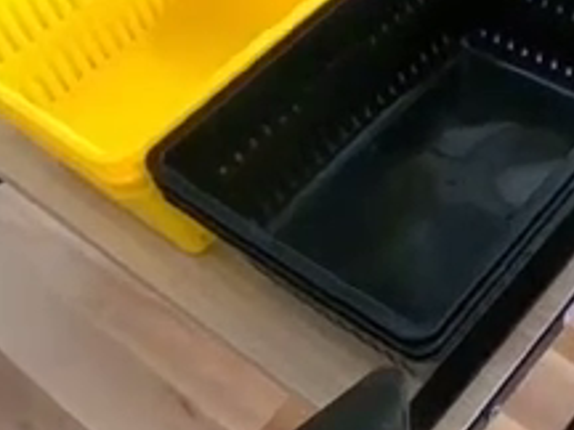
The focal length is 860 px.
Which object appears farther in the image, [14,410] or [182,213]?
[14,410]

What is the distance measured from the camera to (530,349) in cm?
26.0

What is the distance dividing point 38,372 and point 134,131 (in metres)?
0.204

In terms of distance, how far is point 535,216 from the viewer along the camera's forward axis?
234 millimetres

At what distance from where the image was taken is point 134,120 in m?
0.369

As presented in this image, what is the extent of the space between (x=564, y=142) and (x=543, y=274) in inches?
2.98

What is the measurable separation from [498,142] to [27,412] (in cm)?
31.3

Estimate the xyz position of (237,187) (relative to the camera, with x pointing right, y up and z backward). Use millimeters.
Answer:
(-15, 9, -299)

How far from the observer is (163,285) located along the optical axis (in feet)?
1.104

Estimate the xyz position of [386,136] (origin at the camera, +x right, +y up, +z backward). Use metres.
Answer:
(0.038, 0.029, -0.325)

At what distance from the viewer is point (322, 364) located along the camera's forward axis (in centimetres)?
29.6

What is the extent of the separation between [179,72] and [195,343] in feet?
0.579

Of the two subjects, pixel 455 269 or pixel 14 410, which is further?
pixel 14 410

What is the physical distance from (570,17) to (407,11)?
6.0 centimetres

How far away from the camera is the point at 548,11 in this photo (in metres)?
0.311

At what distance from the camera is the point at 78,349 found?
51.5 cm

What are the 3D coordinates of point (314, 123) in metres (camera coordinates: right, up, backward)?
(0.011, 0.032, -0.311)

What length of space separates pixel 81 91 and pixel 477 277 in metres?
0.212

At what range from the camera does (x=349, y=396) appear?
9.4cm

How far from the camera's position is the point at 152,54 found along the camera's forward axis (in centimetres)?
38.5
